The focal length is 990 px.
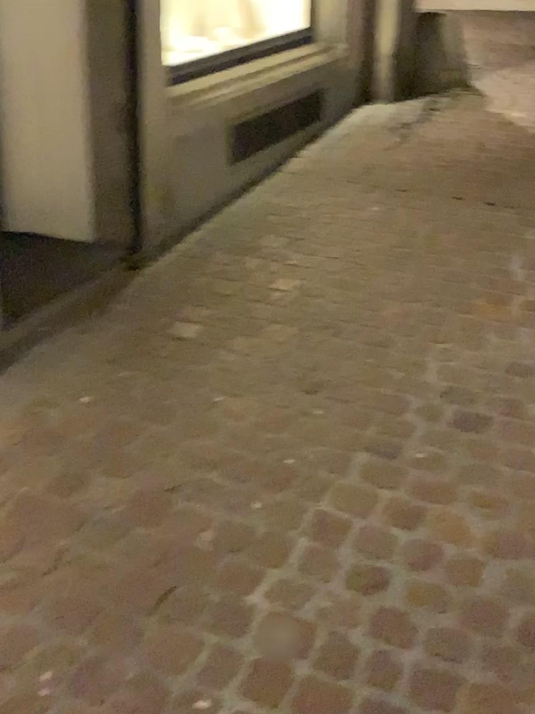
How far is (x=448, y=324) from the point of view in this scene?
293 centimetres

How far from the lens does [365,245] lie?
346cm

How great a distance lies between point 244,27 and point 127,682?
3.73 m

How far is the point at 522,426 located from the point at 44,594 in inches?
47.9

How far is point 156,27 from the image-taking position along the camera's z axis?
3.17m

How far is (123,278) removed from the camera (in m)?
3.16

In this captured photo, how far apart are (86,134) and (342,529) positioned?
5.64 feet

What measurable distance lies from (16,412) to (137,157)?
3.83 ft

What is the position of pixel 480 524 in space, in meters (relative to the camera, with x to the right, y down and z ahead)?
(0.45, 0.35, 2.14)

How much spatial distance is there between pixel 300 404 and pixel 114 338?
610mm

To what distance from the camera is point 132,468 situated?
7.45 ft

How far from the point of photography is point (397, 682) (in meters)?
1.76

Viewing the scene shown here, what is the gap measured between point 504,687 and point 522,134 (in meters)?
3.46

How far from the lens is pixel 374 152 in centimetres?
444

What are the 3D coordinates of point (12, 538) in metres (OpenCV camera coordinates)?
(-0.52, 0.37, 2.06)

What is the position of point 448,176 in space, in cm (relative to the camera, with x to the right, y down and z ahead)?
(77, -76, 414)

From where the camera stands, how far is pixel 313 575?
1.99 meters

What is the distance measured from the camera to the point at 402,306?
3036mm
